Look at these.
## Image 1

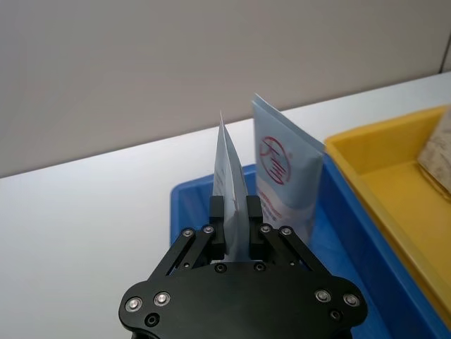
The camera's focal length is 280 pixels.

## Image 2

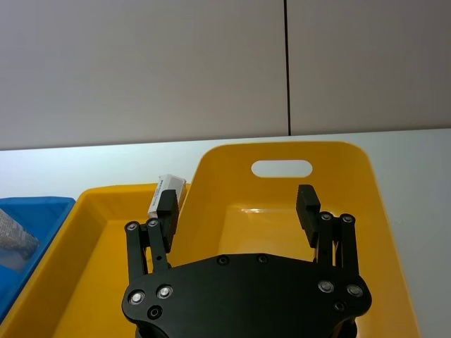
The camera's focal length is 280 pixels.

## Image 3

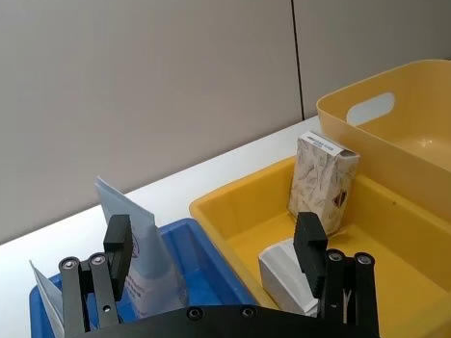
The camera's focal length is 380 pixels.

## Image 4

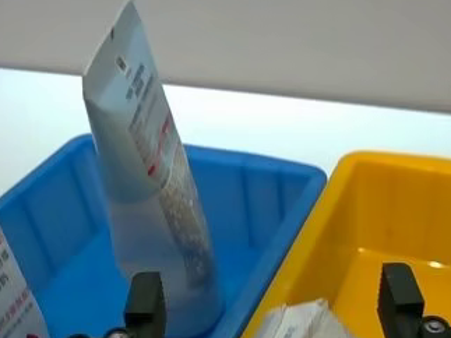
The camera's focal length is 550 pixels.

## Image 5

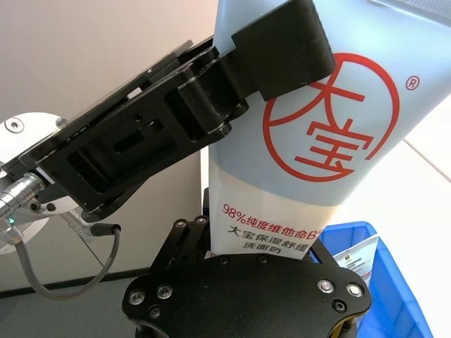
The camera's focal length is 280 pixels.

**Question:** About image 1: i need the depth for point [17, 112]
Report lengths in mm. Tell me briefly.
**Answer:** The camera is separated from point [17, 112] by 434 mm.

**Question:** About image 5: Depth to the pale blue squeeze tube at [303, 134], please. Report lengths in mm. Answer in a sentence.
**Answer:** Seen from the camera, the pale blue squeeze tube at [303, 134] lies at a depth of 78 mm.

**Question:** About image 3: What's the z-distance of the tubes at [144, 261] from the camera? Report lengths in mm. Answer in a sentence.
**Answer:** Relative to the camera, the tubes at [144, 261] sit at a depth of 242 mm.

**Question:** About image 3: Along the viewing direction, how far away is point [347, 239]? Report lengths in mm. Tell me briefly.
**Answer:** Point [347, 239] lies at roughly 441 mm from the camera.

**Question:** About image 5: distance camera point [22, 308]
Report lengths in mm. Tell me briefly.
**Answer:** In camera coordinates, point [22, 308] has a depth of 1357 mm.

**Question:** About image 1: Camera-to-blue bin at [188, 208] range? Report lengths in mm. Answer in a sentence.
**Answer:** The blue bin at [188, 208] is at a depth of 316 mm.

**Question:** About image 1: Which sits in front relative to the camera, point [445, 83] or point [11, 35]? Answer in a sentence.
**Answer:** Comparing point [445, 83] and point [11, 35], the smaller distance from the camera belongs to point [11, 35].

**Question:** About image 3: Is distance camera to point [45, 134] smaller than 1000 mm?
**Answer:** yes

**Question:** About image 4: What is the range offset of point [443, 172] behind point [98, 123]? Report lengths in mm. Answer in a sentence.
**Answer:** Along the depth axis, point [443, 172] lies beyond point [98, 123] by 82 mm.

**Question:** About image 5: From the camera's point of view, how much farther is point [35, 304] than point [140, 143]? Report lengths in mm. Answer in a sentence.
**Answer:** The additional distance from the camera to point [35, 304], beyond point [140, 143], is 1285 mm.

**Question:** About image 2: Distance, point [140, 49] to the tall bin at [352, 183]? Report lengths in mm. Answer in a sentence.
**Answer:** distance from point [140, 49] to the tall bin at [352, 183] is roughly 387 mm

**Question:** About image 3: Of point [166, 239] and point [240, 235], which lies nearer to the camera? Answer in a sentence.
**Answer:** Comparing how far point [166, 239] and point [240, 235] are from the camera, the nearer is point [166, 239].

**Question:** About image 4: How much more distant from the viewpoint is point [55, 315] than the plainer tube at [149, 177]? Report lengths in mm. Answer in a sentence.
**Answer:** The additional distance from the camera to point [55, 315], beyond the plainer tube at [149, 177], is 101 mm.

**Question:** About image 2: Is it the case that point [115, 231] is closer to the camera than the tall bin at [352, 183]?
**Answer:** no

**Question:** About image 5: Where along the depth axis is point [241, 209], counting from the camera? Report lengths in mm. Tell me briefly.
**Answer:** The range from the camera to point [241, 209] is 109 mm.

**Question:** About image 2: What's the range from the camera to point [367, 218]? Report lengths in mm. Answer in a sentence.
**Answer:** The estimated depth of point [367, 218] from the camera is 297 mm.

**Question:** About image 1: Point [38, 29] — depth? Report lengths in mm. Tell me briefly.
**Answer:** Along the camera's viewing axis, point [38, 29] is 370 mm out.

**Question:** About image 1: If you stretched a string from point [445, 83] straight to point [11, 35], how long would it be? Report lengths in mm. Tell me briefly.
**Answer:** As the crow flies, point [445, 83] to point [11, 35] is 707 mm.

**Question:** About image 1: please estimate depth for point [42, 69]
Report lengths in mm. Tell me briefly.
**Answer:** The distance between the lens and point [42, 69] is 403 mm.

